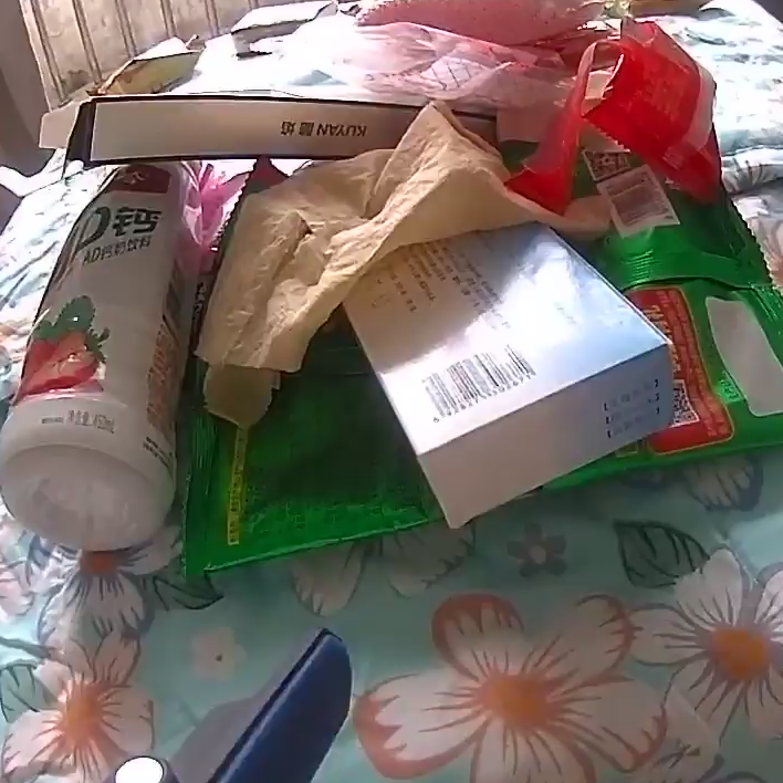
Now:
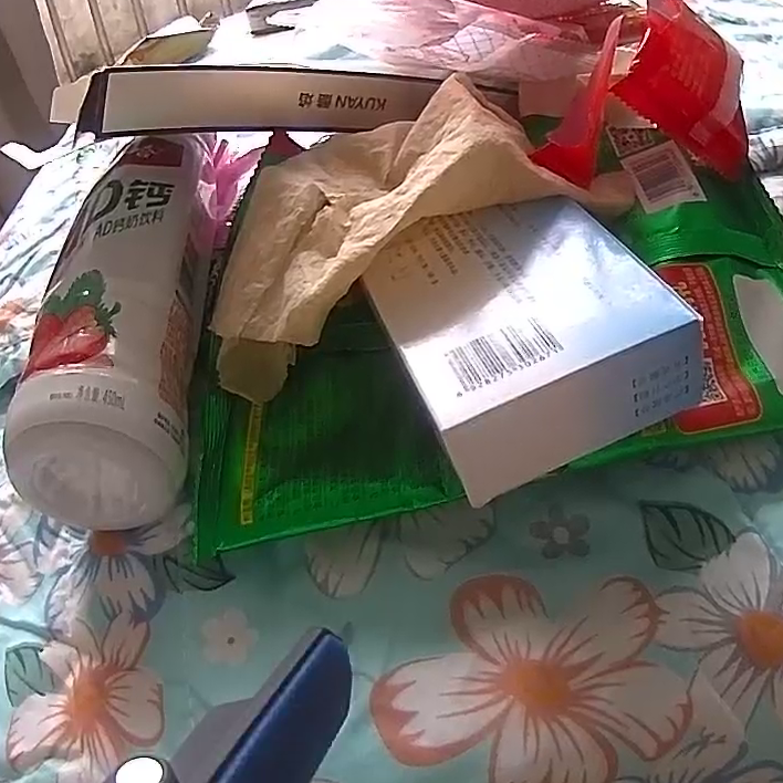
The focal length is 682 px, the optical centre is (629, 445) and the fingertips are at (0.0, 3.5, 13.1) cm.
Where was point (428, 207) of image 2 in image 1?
[407, 235]
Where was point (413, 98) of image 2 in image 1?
[392, 126]
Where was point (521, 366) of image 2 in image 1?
[495, 391]
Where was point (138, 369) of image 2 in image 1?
[127, 394]
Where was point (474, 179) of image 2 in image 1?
[451, 207]
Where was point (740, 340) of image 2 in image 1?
[712, 361]
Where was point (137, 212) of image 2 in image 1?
[125, 239]
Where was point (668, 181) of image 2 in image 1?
[643, 205]
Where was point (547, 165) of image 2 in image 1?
[523, 192]
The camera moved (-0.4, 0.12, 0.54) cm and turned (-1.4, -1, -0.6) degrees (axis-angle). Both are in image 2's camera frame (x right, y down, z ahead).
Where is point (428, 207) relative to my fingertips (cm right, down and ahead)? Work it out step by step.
Match in image 1: (407, 235)
Lens distortion: too large to triangulate
Estimated depth ≈ 17.5 cm
Right of the camera ≈ -5.6 cm
Down from the camera ≈ -6.6 cm
From the fingertips = (right, down, depth) − fingertips = (-5.6, -6.6, 17.5) − (0.0, 3.5, 13.1) = (-5.6, -10.1, 4.4) cm
Is that point where the fingertips would close? no
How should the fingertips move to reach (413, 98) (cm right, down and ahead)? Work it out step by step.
Match in image 1: (392, 126)
Lens distortion: too large to triangulate
Estimated depth ≈ 22.7 cm
Right of the camera ≈ -8.3 cm
Down from the camera ≈ -13.3 cm
From the fingertips = (right, down, depth) − fingertips = (-8.3, -13.3, 22.7) − (0.0, 3.5, 13.1) = (-8.3, -16.8, 9.6) cm
Is that point where the fingertips would close? no
